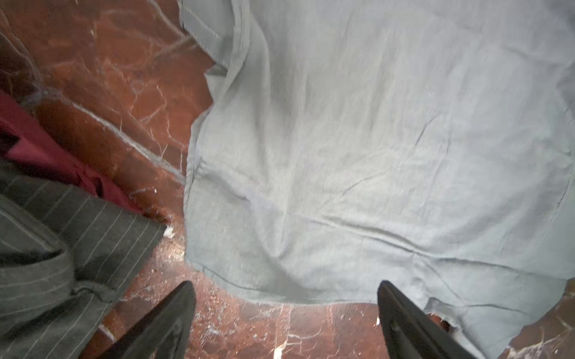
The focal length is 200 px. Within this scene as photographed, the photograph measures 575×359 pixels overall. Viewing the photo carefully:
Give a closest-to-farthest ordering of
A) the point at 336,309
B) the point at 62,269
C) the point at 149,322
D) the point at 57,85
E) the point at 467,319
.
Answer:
the point at 149,322, the point at 62,269, the point at 57,85, the point at 336,309, the point at 467,319

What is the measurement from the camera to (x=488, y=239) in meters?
0.292

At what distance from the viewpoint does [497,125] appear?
26.7 centimetres

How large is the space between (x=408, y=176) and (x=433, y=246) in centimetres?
10.3

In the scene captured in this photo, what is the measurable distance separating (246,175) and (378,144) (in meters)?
0.156

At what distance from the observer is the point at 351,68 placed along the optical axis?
0.722ft

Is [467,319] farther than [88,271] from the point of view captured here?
Yes

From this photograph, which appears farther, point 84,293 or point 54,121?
point 54,121

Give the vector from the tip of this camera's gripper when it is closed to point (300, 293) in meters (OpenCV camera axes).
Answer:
(0.016, 0.069, 0.133)

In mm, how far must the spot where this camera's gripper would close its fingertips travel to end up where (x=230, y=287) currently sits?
125

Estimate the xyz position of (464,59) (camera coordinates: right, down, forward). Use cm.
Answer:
(21.7, -13.6, 24.5)

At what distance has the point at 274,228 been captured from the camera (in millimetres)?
224

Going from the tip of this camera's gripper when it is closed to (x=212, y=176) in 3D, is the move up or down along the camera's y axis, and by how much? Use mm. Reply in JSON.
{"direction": "up", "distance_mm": 53}

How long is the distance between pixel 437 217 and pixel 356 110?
0.177 metres

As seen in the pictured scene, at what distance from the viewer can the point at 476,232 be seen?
0.285m

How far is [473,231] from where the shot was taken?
0.284m

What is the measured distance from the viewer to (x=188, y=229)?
0.659 ft

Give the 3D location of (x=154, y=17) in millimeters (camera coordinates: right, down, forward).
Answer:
(-119, -136, 181)

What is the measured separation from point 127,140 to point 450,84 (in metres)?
0.363

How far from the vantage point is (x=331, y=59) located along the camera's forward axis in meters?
0.215

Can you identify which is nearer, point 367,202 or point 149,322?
point 149,322

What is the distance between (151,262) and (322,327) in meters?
0.216

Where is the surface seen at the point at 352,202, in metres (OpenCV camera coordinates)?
(0.078, 0.026, 0.240)

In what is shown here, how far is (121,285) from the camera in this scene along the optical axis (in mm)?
175

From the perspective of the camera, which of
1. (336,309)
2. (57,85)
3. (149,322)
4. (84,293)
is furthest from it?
(336,309)

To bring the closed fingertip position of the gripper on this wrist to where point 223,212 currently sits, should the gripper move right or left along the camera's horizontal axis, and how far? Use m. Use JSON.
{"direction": "left", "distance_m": 0.062}

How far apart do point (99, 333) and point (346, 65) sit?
0.370 meters
